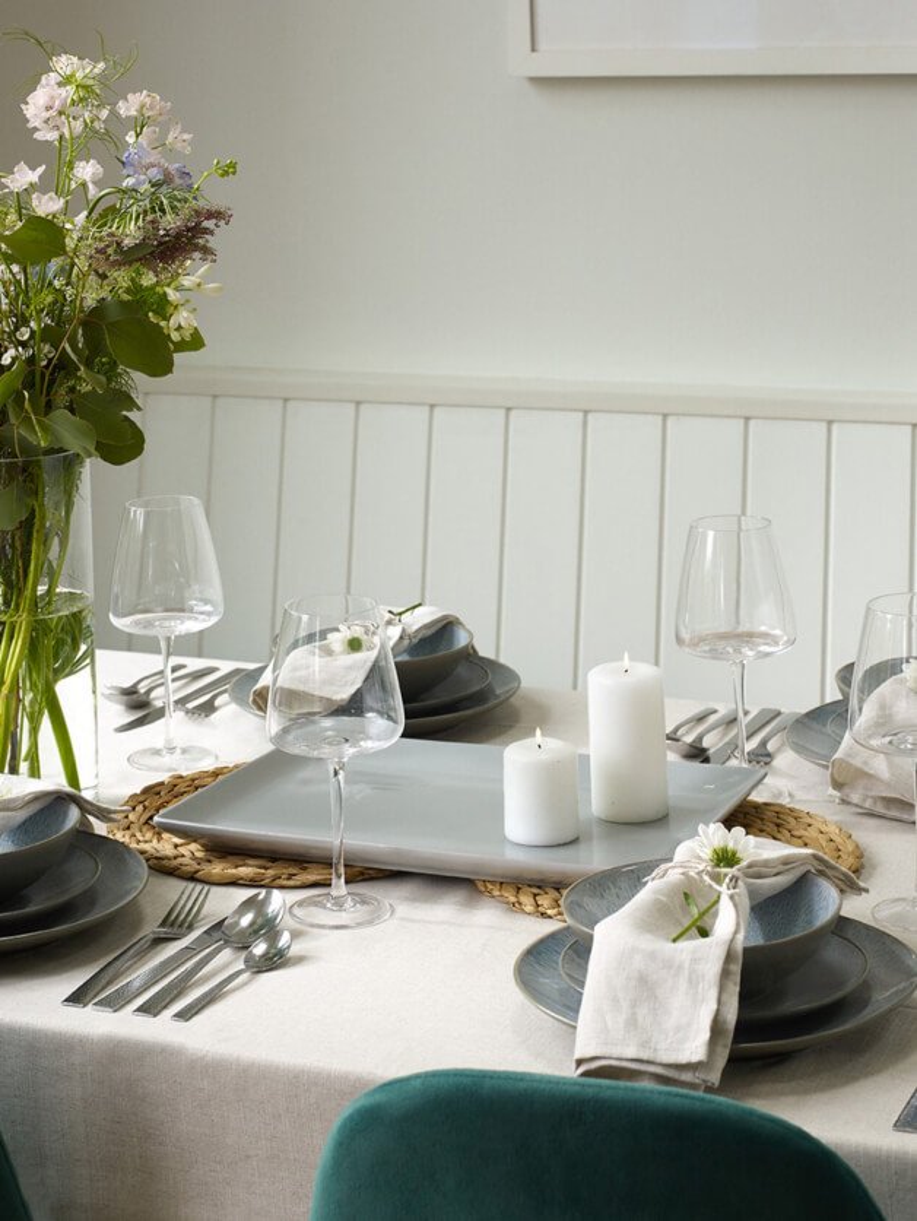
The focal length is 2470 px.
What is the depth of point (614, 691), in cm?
187.3
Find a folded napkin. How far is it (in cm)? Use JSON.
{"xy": [685, 974], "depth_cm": 149.5}
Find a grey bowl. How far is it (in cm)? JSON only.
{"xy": [765, 926], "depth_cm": 161.2}
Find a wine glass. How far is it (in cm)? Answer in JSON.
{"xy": [335, 720], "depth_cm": 171.5}
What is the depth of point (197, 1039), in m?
1.558
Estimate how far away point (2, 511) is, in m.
1.848
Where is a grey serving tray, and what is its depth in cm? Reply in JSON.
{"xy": [434, 814], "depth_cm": 191.4}
